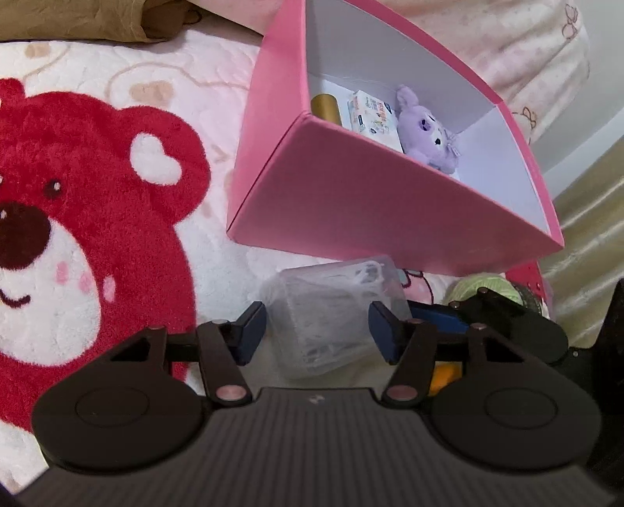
(1) which one closer to camera, the purple plush at <427, 131> or pixel <153, 20>?
Solution: pixel <153, 20>
(2) What distance separates the pink box at <351, 203> from the camera in inches? Digits only.
Solution: 5
(3) The gold cylinder at <326, 105> and the purple plush at <427, 131>: distance in inches? Digits only.
Solution: 5
(4) Please tell me the depth of the bear blanket at <98, 218> as seen from the camera. (Unit: inches) Digits only.
Solution: 5
(5) Need depth of the gold cylinder at <326, 105> from the camera. (Unit: inches) Digits only.
Solution: 8
(6) What is the depth value of the printed packet at <374, 117> in inches? Digits only.
Solution: 10
(7) So how far away from us is pixel <351, 146> in this picture in inches? Digits only.
Solution: 4
